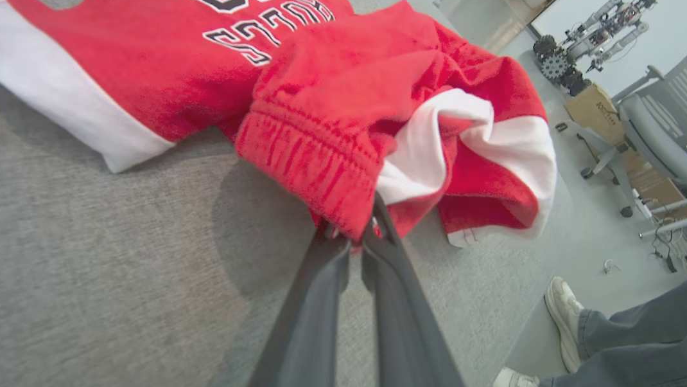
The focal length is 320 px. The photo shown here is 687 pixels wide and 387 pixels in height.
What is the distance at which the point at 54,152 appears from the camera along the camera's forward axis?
0.097 m

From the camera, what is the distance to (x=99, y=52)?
92 mm

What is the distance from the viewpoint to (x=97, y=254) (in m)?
0.094

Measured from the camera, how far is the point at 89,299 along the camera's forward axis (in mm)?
89

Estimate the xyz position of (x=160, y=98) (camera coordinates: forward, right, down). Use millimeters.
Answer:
(98, -58, -30)

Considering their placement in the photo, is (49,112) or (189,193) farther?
(189,193)

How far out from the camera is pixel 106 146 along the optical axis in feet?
0.322

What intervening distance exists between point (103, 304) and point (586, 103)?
2.859 m

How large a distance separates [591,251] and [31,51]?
66.97 inches

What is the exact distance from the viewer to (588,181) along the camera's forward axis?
5.858ft

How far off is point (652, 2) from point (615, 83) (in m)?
0.652

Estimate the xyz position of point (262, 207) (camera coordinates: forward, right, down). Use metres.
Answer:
(0.134, -0.034, 0.006)

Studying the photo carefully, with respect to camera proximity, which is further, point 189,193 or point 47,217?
point 189,193

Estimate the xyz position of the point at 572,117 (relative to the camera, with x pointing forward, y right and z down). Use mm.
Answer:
(2272, 1702, -561)

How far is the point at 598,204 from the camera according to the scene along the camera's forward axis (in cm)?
167.3

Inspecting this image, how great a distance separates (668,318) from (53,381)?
84.4 centimetres

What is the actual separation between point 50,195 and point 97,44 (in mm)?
48

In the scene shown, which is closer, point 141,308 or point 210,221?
point 141,308

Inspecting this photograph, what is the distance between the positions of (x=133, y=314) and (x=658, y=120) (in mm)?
2361

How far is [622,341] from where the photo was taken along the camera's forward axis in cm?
65.2

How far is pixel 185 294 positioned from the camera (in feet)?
0.341
